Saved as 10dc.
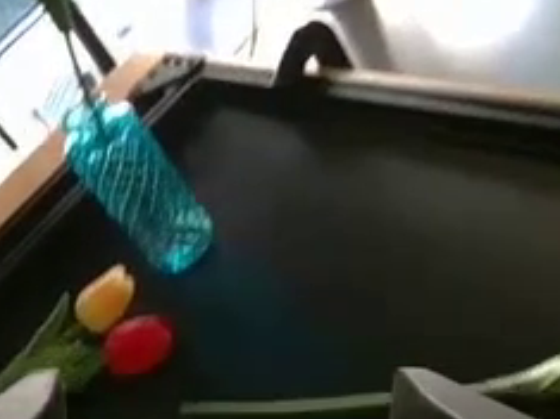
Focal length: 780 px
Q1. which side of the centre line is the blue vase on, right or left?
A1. Left

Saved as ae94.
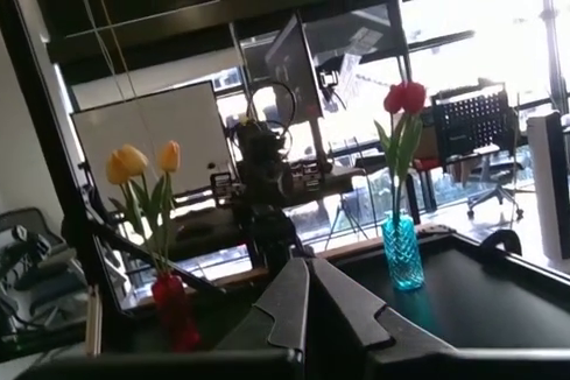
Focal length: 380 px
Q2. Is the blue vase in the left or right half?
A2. Right

